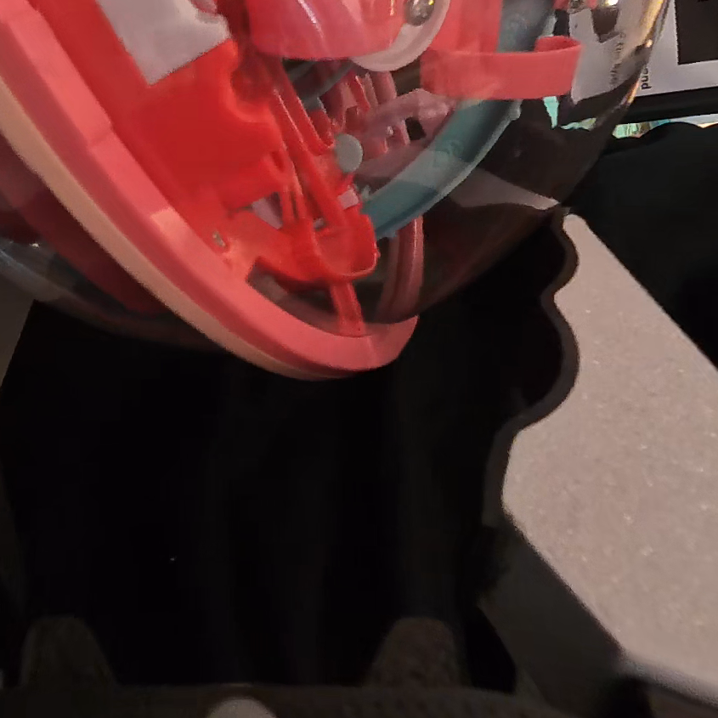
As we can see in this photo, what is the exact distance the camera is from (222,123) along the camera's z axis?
75 mm

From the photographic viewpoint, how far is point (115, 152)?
0.068 m

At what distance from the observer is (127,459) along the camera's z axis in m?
0.234

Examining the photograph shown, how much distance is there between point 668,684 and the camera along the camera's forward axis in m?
0.066

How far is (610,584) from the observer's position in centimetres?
7.2

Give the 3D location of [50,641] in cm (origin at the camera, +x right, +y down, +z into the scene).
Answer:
(-2.7, 2.4, 5.9)

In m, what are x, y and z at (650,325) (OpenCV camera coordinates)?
(0.039, -0.006, 0.104)

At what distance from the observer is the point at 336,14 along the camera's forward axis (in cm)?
7.8

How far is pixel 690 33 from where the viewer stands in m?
0.660

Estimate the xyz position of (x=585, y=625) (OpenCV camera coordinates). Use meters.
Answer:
(0.019, 0.023, 0.069)

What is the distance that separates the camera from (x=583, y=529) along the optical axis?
0.249ft

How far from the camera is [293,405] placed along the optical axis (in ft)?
0.876
